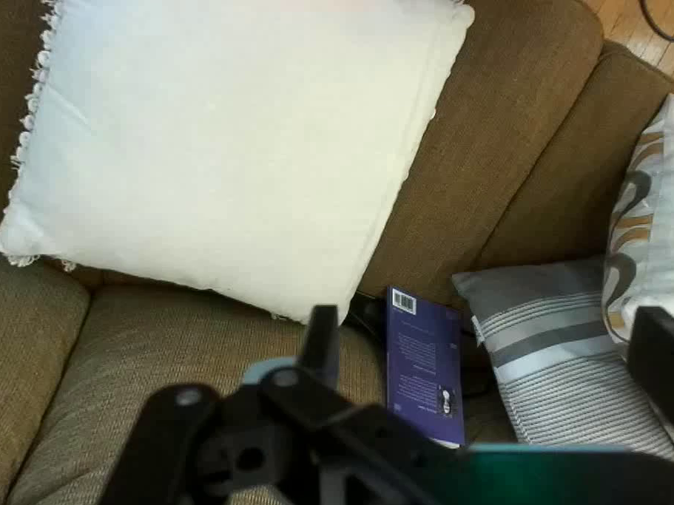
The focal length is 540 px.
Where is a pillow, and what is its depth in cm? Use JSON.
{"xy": [227, 148], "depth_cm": 61.9}
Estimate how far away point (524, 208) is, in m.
0.90
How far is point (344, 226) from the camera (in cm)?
69.8
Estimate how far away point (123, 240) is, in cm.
64.1
